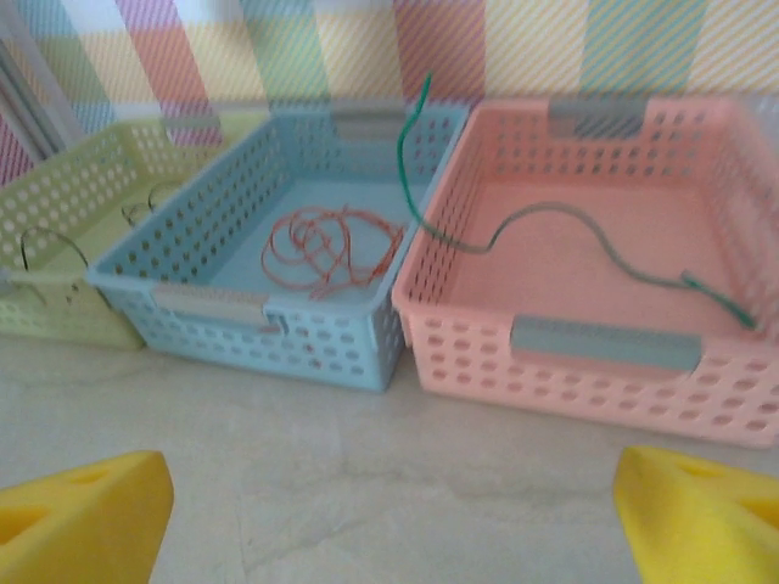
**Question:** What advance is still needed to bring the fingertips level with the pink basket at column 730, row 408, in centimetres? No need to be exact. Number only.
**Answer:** 12

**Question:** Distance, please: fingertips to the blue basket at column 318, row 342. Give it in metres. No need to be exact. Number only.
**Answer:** 0.20

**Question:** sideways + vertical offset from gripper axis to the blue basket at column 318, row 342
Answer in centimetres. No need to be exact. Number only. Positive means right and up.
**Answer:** (-4, -8)

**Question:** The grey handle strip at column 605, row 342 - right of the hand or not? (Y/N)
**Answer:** Y

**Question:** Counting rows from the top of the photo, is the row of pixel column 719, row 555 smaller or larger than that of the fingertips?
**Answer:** larger

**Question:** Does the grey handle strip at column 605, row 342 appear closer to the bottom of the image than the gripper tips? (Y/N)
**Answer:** N

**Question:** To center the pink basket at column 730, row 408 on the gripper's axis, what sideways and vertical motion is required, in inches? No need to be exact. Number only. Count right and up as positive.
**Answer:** (7, -3)

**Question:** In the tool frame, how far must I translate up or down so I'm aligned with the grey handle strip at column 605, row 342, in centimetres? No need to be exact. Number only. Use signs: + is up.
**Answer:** -4

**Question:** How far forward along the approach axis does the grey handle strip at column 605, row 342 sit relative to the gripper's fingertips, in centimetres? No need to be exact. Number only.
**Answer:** 11

